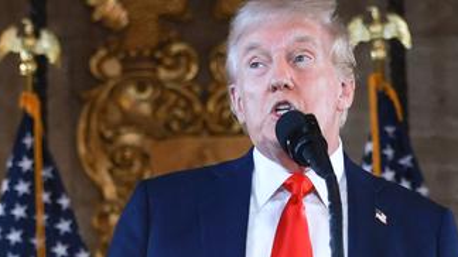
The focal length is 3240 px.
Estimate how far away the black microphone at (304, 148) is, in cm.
495.7
